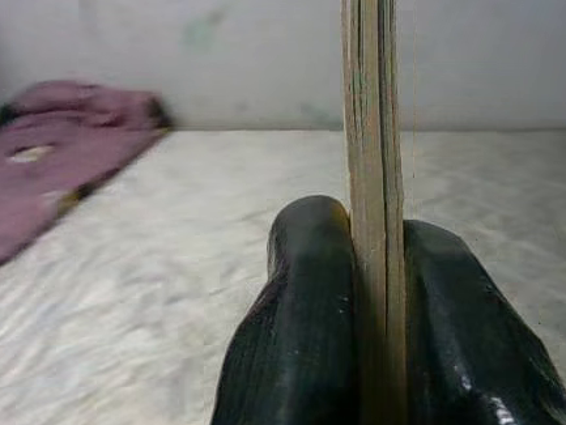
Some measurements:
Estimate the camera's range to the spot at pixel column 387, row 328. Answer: 74 millimeters.
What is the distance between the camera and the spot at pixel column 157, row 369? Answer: 697 millimeters.
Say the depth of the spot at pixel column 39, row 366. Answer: 721 millimeters.
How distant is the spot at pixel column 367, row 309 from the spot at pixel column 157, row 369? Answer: 670 millimeters.
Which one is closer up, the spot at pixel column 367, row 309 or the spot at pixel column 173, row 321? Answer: The spot at pixel column 367, row 309.
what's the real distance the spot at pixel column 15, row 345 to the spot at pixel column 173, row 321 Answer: 208 millimeters.
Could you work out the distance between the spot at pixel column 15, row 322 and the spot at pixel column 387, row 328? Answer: 851 millimeters.
